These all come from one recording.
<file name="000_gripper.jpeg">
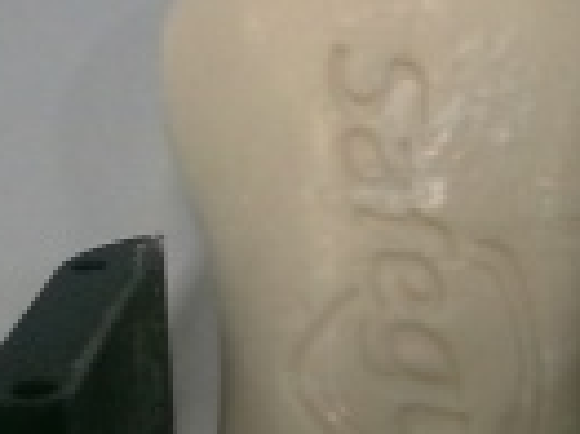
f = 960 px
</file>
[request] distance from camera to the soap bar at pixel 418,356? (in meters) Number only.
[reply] 0.077
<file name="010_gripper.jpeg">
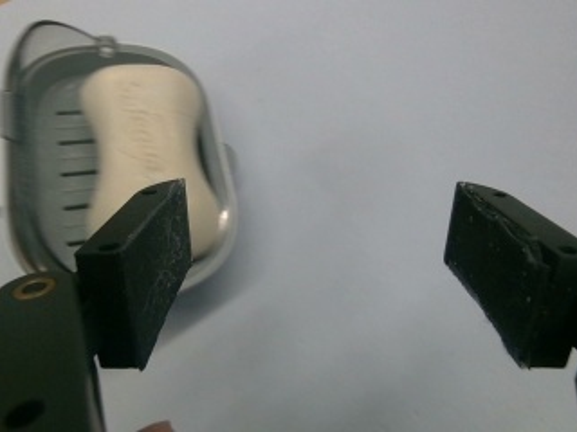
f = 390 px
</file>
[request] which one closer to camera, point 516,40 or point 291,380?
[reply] point 291,380
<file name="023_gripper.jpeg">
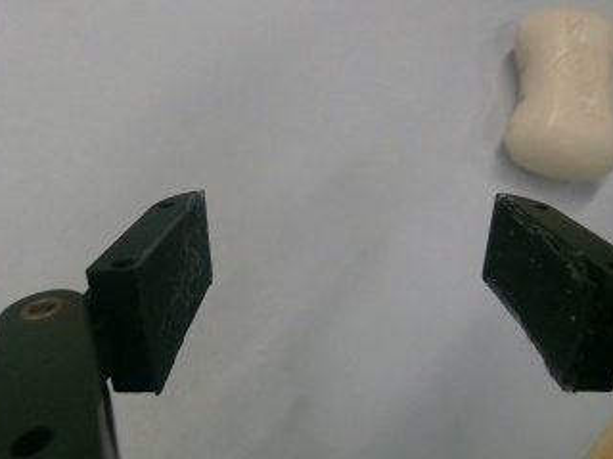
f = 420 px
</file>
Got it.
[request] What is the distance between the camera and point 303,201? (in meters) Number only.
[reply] 0.199
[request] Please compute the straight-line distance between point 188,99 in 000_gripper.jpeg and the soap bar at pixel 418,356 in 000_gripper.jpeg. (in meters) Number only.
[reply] 0.031
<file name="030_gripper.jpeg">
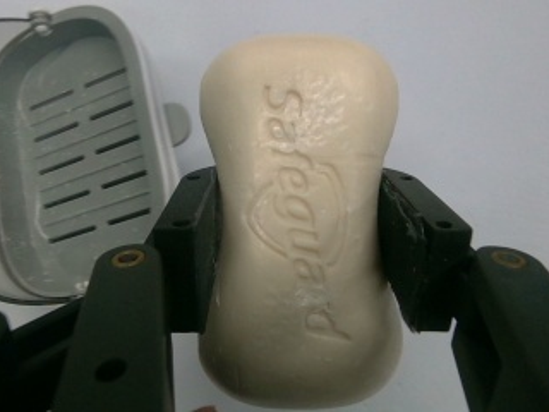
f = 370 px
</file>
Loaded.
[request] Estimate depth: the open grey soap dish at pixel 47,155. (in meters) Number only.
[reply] 0.167
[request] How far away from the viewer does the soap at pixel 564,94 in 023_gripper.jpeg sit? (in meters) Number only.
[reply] 0.182
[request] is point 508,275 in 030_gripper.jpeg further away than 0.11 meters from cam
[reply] no
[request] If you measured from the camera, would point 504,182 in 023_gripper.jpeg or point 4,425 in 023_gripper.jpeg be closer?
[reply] point 4,425 in 023_gripper.jpeg
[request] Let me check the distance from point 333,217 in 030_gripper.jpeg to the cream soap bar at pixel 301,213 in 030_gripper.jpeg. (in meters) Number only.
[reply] 0.007
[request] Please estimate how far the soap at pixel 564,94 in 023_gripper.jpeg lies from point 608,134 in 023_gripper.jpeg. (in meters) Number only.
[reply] 0.026
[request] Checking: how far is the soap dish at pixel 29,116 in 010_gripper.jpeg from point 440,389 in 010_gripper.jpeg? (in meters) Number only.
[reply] 0.234
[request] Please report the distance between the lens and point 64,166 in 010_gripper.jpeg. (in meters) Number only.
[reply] 0.185
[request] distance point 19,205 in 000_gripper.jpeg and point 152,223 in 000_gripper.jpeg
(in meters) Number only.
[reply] 0.016
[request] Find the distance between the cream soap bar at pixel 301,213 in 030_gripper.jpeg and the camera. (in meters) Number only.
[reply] 0.081
